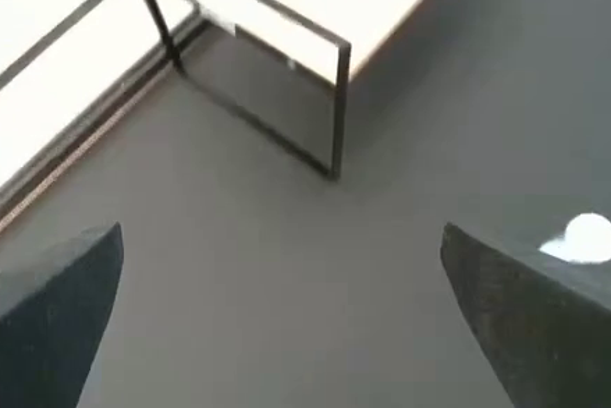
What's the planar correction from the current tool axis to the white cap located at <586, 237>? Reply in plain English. It's 21.5 centimetres right and 8.5 centimetres down.
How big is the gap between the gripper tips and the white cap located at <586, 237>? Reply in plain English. Approximately 28.1 centimetres.
